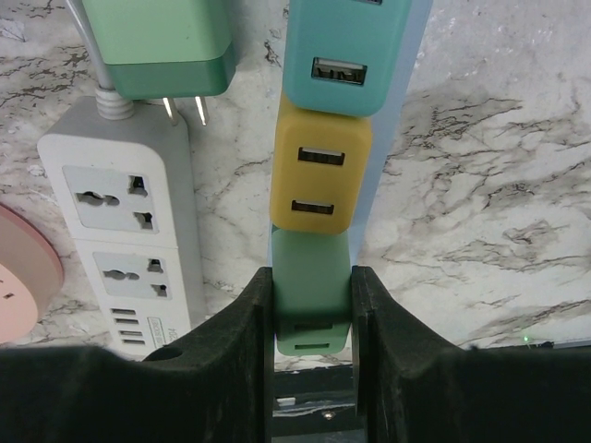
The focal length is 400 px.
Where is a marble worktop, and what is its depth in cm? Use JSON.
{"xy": [498, 137], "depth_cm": 18.8}
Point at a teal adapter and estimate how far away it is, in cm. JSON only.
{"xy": [349, 47], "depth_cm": 8.8}
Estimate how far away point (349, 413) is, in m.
0.377
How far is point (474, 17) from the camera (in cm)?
15.3
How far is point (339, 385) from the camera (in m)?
0.345
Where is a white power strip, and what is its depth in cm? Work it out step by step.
Pixel: (117, 231)
Edge pixels: (75, 242), (194, 196)
Apparent size = sqrt((194 - 75)^2 + (242 - 196)^2) = 128 px
Actual size: about 5.8 cm
Distance from the camera = focal length * actual size / apparent size = 400 * 5.8 / 128 = 18.1 cm
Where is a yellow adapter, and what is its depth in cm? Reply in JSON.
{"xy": [319, 165], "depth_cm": 11.0}
